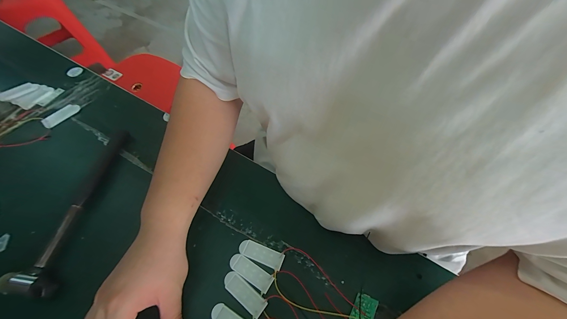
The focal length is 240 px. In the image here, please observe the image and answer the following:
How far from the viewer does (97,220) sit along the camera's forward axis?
1.057ft

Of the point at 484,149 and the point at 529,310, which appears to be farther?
the point at 529,310

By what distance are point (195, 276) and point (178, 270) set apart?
0.036 meters

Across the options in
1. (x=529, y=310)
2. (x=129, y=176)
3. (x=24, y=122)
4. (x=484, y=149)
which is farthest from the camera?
(x=24, y=122)

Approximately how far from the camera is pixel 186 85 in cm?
33.4

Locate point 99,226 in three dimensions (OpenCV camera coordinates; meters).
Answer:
(-0.246, 0.090, 0.322)

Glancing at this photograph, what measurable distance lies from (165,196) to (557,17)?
327mm

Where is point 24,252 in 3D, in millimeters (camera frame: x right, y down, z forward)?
(-334, 121, 310)

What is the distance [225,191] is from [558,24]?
13.05 inches

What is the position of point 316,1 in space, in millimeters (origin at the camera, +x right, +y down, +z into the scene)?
(22, -103, 157)

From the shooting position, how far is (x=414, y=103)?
0.448 ft

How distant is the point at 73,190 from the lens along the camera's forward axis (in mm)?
341

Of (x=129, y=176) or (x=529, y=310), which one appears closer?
(x=529, y=310)

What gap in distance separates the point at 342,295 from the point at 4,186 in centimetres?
48.5

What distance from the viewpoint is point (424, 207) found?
0.157m

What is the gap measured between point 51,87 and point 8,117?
8.5 cm

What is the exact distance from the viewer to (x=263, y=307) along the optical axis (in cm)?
27.0

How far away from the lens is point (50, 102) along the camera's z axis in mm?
433

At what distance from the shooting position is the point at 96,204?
0.329 m

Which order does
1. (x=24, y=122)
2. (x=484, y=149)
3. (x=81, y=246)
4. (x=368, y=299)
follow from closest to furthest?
(x=484, y=149), (x=368, y=299), (x=81, y=246), (x=24, y=122)

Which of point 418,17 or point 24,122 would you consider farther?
point 24,122

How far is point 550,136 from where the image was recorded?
0.104 m
